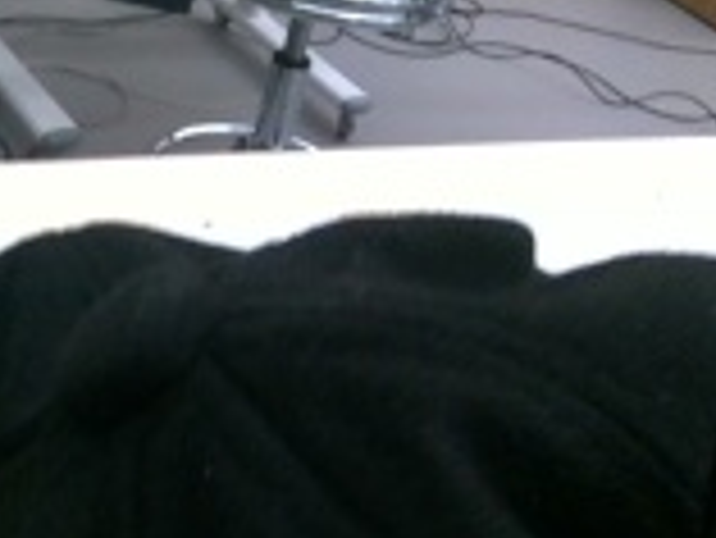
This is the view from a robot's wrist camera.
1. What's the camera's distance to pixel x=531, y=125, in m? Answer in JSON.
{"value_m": 2.099}
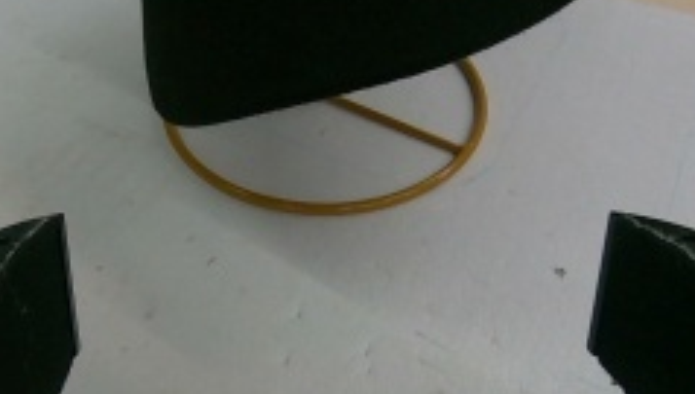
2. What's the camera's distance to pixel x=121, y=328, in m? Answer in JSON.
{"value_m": 0.224}
